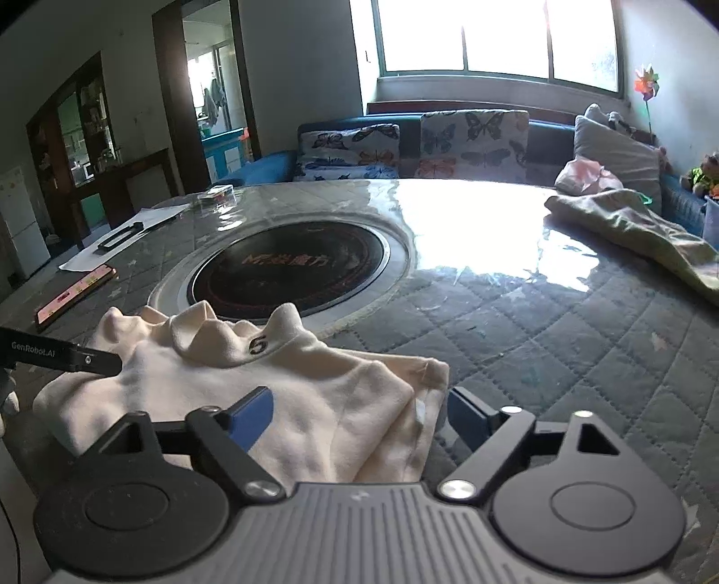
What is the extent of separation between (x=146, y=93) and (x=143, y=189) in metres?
0.942

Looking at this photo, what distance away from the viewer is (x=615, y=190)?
378mm

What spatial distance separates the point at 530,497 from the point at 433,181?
0.608 meters

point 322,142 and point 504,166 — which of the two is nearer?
point 504,166

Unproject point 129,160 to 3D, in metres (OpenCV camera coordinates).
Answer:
(-2.181, -1.427, 2.371)

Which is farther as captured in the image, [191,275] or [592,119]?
[592,119]

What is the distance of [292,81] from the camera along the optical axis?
5.850ft

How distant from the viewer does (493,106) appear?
6.064 ft

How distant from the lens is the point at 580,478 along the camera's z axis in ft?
0.165

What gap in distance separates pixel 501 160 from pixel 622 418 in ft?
5.616

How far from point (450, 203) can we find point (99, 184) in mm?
3083

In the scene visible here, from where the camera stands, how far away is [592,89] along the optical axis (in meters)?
1.739

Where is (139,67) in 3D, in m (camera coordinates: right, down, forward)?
(-1.932, -2.130, 1.835)

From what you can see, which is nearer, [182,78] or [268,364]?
[268,364]

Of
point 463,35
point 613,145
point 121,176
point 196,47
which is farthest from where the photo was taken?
point 196,47

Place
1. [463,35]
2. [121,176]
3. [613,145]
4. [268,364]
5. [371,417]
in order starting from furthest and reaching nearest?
[121,176], [463,35], [613,145], [268,364], [371,417]

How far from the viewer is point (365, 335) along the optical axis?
0.250 meters

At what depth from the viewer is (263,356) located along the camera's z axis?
209 mm

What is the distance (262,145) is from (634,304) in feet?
7.849

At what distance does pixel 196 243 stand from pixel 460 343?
413 millimetres

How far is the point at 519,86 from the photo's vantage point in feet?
6.144

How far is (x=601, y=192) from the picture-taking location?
1.283 ft

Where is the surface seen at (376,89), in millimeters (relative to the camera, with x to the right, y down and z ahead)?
(134, -1705, 2159)
